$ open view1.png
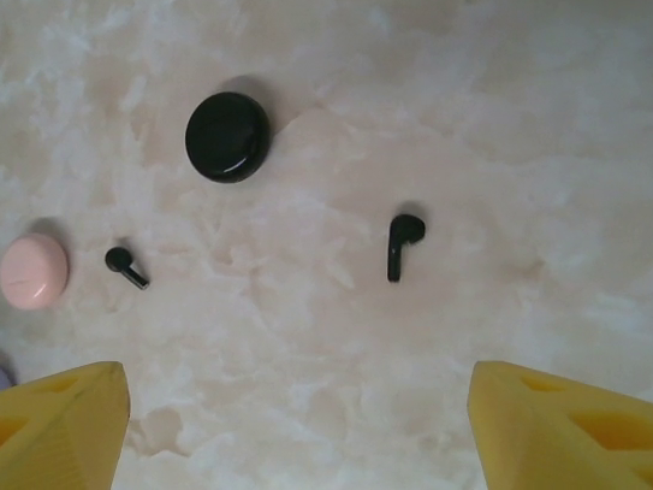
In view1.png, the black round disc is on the left.
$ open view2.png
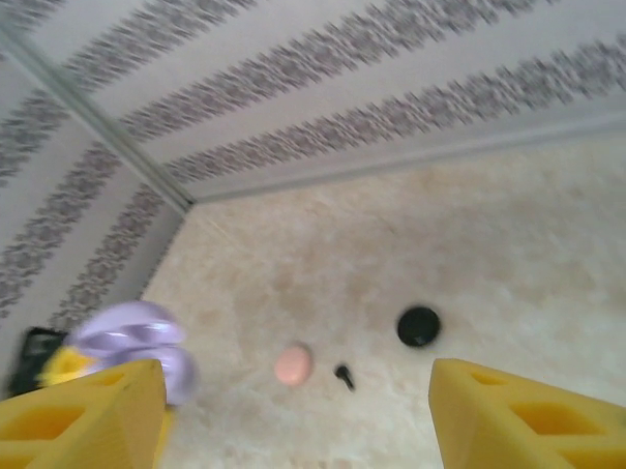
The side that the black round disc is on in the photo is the right.
